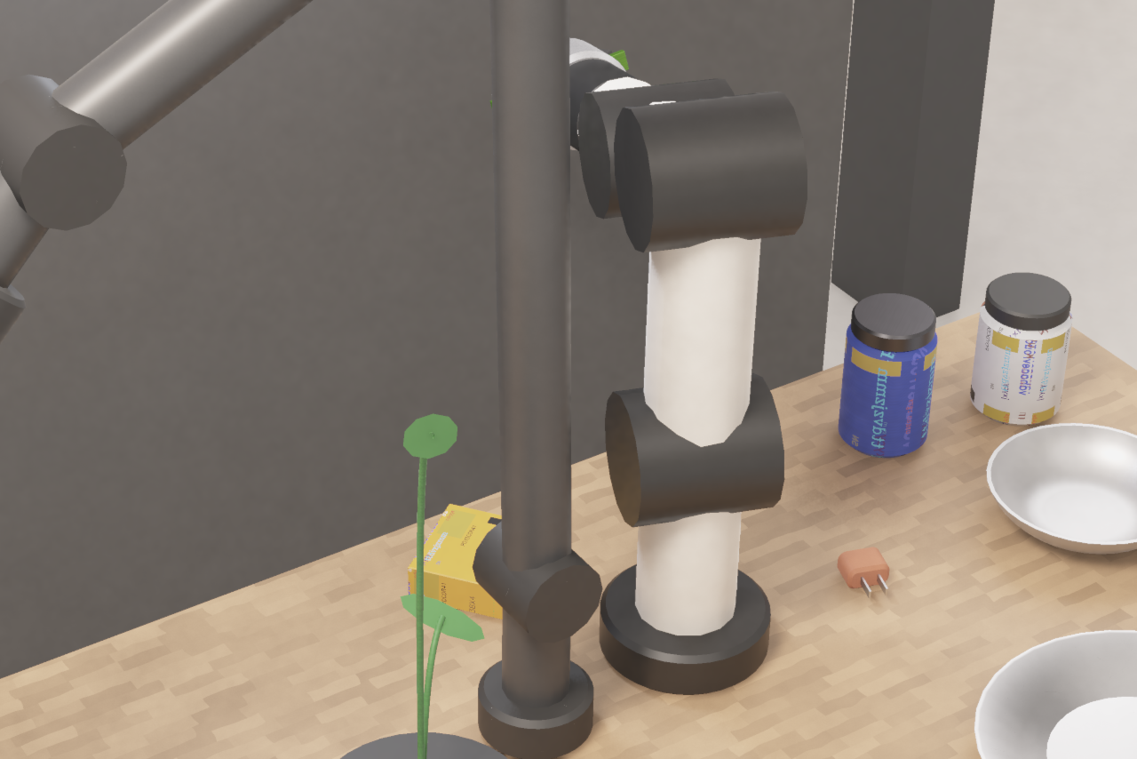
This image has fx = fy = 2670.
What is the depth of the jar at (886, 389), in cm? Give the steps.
True size ≈ 12.6 cm
Endpoints: (881, 456), (895, 293)
Size in the image = √((895 − 881)² + (456 − 293)²) = 164 px
Distance from the camera = focal length × true size ÷ size in the image = 2670 × 12.6 ÷ 164 = 205.1 cm
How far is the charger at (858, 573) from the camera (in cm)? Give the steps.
True size ≈ 3.4 cm
Endpoints: (843, 576), (888, 569)
Size in the image = √((888 − 843)² + (576 − 569)²) = 46 px
Distance from the camera = focal length × true size ÷ size in the image = 2670 × 3.4 ÷ 46 = 197.3 cm
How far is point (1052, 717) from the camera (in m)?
1.80
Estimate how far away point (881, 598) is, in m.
1.92
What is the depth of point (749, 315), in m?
1.70
